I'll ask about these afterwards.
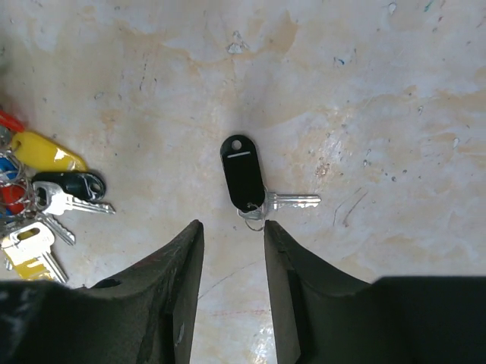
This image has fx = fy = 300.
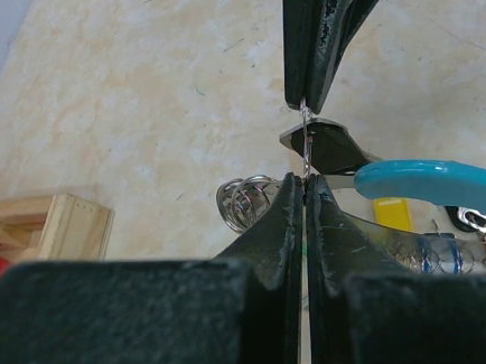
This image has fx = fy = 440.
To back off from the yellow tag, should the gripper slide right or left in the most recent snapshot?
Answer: left
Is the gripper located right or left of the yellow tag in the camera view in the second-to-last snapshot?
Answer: right
